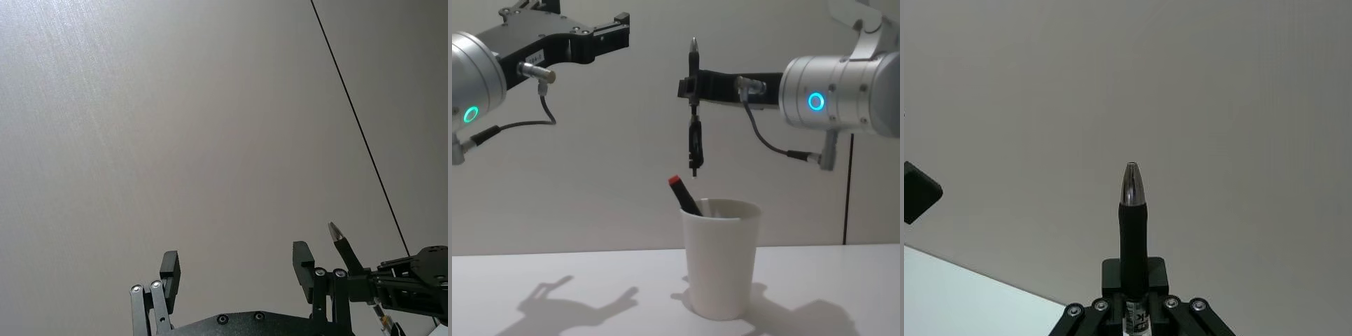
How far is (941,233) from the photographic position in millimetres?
630

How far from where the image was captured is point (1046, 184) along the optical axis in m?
0.419

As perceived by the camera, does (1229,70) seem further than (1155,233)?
No

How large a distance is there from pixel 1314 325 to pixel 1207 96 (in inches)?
8.16

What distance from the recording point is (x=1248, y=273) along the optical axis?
12.98 inches

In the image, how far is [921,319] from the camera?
0.527 meters

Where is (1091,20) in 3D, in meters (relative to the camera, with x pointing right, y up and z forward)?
(-0.028, 0.113, 0.290)

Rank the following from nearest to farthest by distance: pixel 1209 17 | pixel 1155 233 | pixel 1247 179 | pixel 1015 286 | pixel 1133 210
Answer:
pixel 1133 210, pixel 1209 17, pixel 1247 179, pixel 1155 233, pixel 1015 286

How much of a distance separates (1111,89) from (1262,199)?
0.144 meters

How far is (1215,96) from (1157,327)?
17.1cm

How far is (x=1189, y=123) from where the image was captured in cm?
29.0

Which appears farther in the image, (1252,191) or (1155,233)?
(1155,233)

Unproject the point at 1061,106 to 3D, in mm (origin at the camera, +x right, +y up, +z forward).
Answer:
(-61, 56, 351)

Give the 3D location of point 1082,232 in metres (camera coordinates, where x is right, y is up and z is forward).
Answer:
(-0.050, -0.070, 0.427)

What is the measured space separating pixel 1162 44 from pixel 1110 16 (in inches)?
1.78

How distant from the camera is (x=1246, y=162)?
0.921 feet

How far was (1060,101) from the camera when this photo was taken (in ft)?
1.146

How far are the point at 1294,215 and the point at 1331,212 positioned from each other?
24 mm

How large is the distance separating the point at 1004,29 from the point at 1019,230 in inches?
10.10

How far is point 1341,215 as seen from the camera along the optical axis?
0.261m

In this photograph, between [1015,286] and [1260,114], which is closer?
[1260,114]

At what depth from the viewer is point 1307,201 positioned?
0.886 feet

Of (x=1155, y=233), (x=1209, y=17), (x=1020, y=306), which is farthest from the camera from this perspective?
(x=1020, y=306)
